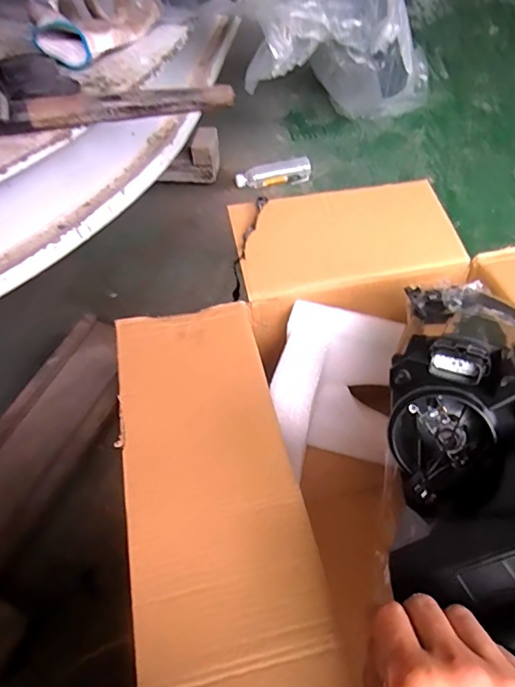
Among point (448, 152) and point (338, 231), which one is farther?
point (448, 152)

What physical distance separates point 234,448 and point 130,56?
498 mm

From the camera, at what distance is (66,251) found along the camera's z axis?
0.556 m

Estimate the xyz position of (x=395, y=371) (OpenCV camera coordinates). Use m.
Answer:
(0.118, 0.024, 0.425)

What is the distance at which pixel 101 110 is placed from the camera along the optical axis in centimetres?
49.6

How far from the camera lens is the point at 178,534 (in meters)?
0.445

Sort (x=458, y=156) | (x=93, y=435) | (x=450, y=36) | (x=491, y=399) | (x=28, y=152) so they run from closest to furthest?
(x=491, y=399)
(x=28, y=152)
(x=93, y=435)
(x=458, y=156)
(x=450, y=36)

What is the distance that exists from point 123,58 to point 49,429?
1.978 feet

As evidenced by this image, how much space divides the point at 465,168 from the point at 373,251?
82.6 centimetres

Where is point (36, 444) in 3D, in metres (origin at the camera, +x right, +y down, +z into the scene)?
(-0.383, 0.174, 0.858)

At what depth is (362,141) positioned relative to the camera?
1495 millimetres

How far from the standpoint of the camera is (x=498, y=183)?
1305mm

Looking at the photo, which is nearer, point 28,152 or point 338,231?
point 28,152

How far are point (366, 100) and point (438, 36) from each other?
760 mm

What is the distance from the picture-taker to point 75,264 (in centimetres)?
109.6

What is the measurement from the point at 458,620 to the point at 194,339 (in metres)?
0.401

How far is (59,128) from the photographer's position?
1.620ft

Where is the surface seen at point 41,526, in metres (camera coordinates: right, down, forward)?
(-0.333, 0.282, 0.765)

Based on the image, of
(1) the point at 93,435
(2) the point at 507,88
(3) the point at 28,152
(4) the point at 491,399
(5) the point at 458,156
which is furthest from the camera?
(2) the point at 507,88

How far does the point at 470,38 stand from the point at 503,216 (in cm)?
105.7

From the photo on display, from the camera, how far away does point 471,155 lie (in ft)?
4.590

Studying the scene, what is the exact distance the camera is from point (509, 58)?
1.721 metres

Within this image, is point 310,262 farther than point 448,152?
No
